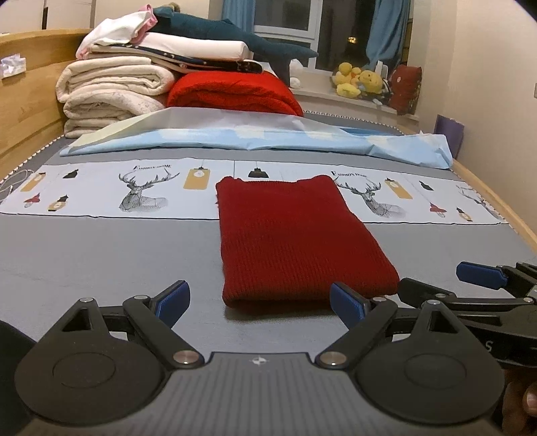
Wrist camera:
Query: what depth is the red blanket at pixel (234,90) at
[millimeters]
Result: The depth is 886 mm.
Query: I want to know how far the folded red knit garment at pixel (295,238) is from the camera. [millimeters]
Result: It's 375 mm away.
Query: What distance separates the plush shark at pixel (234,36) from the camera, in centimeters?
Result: Depth: 93.1 cm.
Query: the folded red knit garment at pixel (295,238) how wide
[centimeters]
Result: roughly 24.9 cm
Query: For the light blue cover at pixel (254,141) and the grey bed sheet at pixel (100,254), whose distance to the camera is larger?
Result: Probably the light blue cover.
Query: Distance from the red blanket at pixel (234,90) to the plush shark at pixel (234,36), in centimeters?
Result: My estimate is 35.9 cm.
